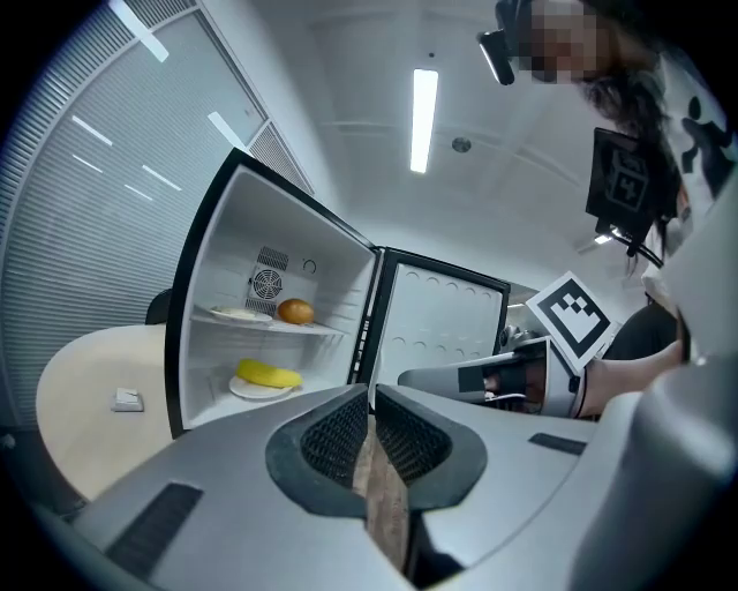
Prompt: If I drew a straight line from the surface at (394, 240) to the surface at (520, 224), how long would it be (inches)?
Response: 92 inches

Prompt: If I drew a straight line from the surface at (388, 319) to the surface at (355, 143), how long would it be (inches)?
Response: 104 inches

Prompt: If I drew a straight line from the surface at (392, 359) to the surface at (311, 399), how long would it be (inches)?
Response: 15 inches

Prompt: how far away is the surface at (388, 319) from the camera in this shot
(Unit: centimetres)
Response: 44 centimetres

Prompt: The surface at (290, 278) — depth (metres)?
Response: 0.49 metres

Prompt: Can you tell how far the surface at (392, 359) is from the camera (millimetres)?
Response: 432 millimetres

